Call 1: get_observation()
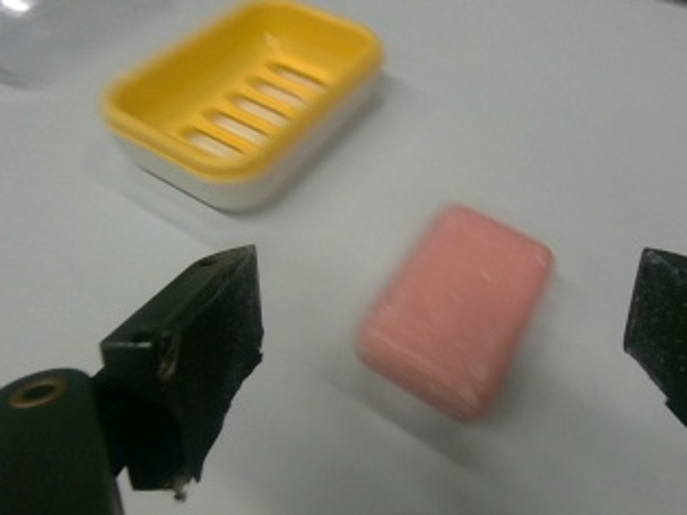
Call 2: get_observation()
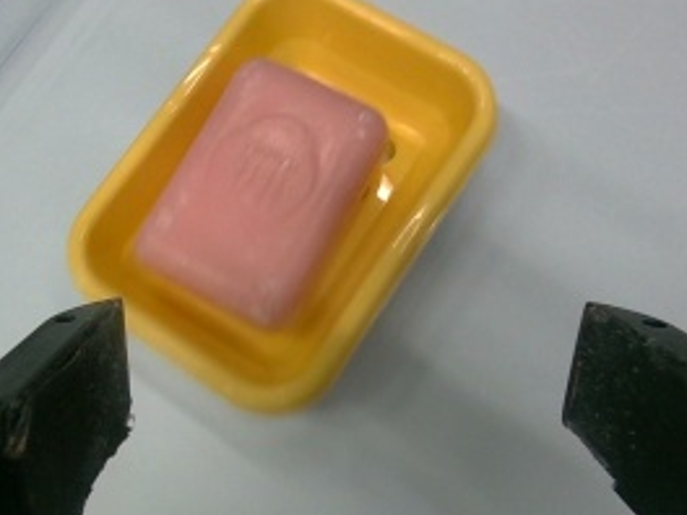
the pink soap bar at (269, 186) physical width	52 mm.
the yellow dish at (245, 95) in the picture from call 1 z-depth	260 mm.
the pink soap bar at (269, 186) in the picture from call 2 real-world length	73 mm.
